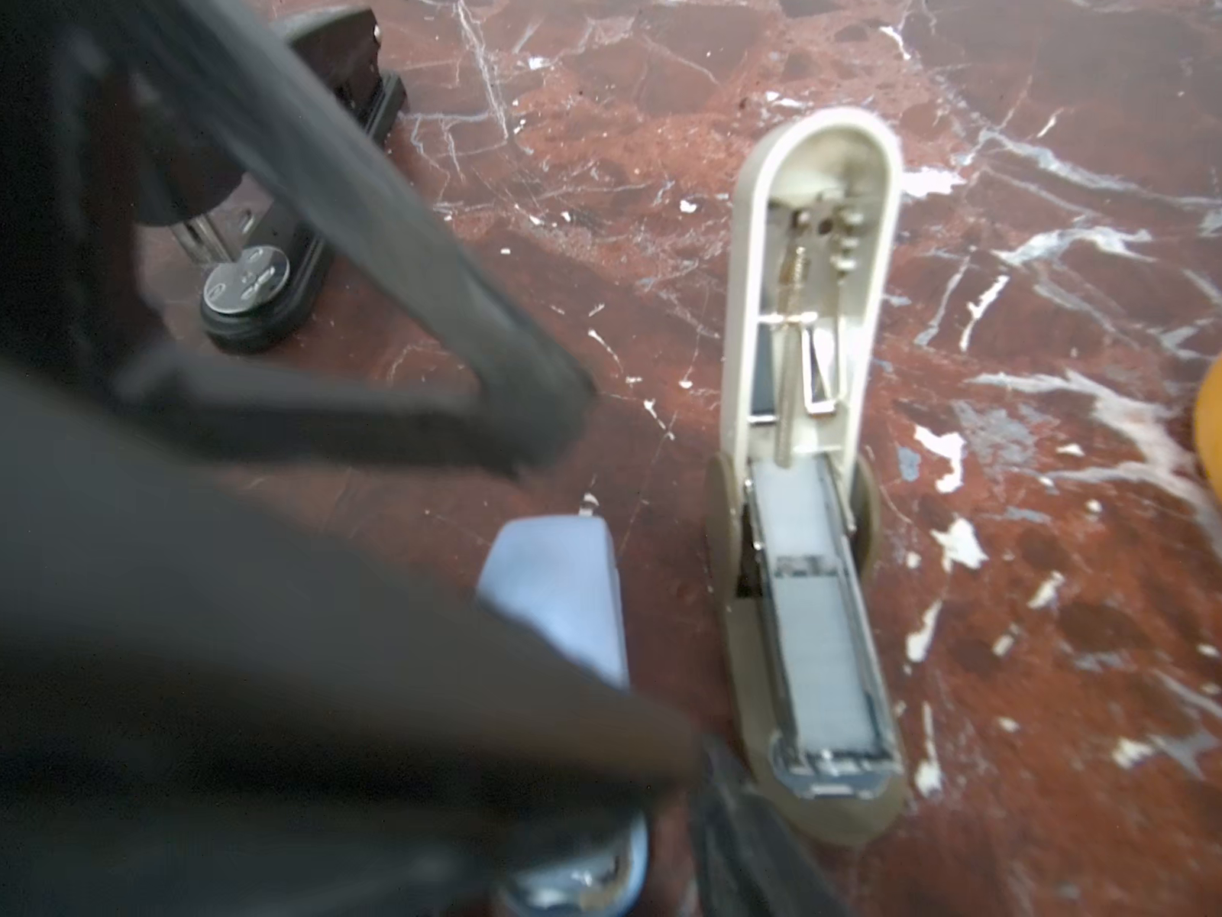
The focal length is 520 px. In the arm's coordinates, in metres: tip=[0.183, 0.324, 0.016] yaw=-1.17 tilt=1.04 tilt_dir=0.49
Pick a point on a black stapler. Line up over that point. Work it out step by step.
Black stapler: pixel (247, 283)
Going straight down, the gripper lands at: (555, 757)
Gap right in the picture ≈ -0.100 m
Gap up in the picture ≈ 0.129 m
Picture right, in the arm's axes = (cos(yaw), sin(yaw)) = (cos(-1.17), sin(-1.17)) = (0.390, -0.921)
Picture up, in the arm's axes = (-sin(yaw), cos(yaw)) = (0.921, 0.390)
Move = gap right * picture right + gap up * picture up = -0.100 * (0.390, -0.921) + 0.129 * (0.921, 0.390) = (0.080, 0.142) m
Goal = tip + move = (0.183, 0.324) + (0.080, 0.142) = (0.263, 0.466) m
Length of the move = sqrt(0.080^2 + 0.142^2) = 0.163 m
Lined up before the move (within 0.02 m)? 0.163 >= 0.02, so no
